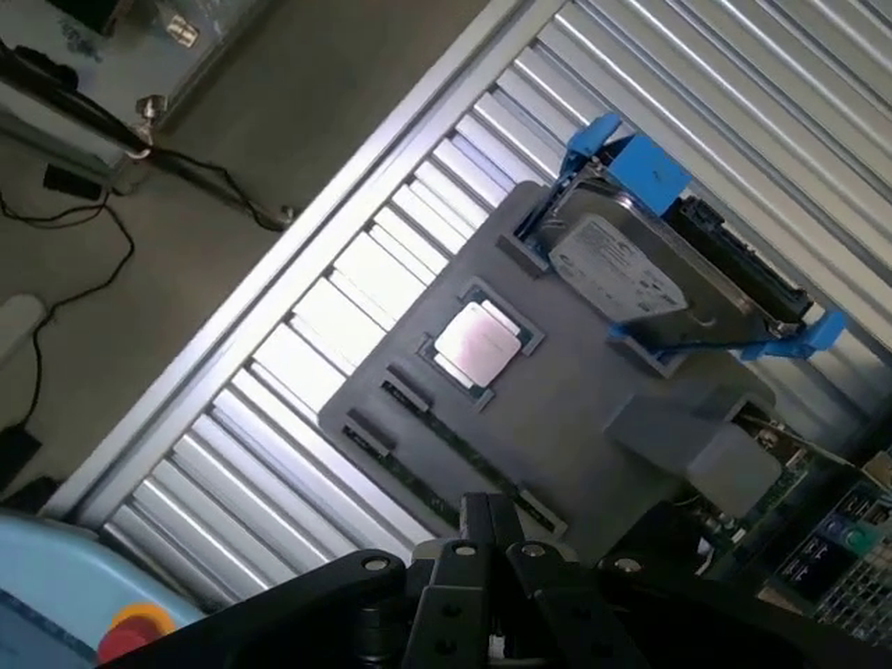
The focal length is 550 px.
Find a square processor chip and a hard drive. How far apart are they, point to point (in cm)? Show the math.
Square processor chip: pixel (477, 342), depth: about 33.3 cm
Hard drive: pixel (633, 273), depth: about 24.9 cm
Gap across the image: about 7.3 cm
Depth gap = 33.3 - 24.9 = 8.4 cm
Total distance = sqrt(gap across the image^2 + depth gap^2) = sqrt(7.3^2 + 8.4^2) = 11.1 cm
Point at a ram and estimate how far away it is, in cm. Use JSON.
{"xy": [467, 448], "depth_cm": 34.7}
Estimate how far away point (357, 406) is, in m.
0.348
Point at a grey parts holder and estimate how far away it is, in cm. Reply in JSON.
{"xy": [600, 418], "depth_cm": 34.6}
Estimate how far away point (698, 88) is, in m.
0.358
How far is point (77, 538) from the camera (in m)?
0.318
